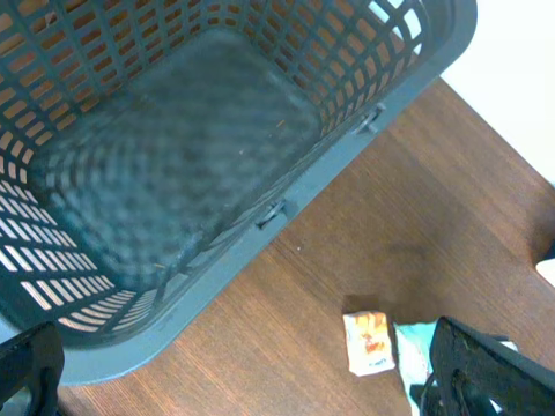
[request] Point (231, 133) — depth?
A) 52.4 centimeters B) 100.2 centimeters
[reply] A
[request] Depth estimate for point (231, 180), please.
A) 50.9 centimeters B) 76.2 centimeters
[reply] A
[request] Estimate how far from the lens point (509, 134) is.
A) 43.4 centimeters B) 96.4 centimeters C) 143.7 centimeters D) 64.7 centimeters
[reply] D
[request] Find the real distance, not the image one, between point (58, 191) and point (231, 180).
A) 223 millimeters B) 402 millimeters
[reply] A
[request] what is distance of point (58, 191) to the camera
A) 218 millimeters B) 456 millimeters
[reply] B
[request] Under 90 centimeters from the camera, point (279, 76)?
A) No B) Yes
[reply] B
